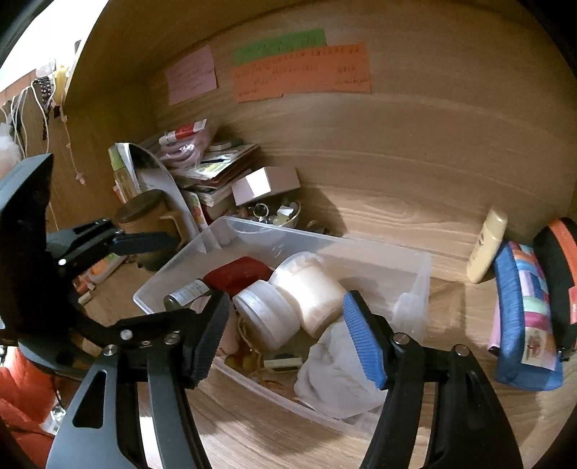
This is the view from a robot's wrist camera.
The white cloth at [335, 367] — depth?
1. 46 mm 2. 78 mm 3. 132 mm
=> 3. 132 mm
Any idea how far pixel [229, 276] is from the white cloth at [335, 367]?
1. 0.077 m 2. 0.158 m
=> 2. 0.158 m
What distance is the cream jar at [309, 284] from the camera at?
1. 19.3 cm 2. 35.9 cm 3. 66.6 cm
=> 1. 19.3 cm
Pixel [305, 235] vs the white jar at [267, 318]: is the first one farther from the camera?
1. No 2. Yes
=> 2. Yes
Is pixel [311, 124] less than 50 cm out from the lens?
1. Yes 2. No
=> 1. Yes
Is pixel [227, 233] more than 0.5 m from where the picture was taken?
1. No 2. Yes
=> 1. No
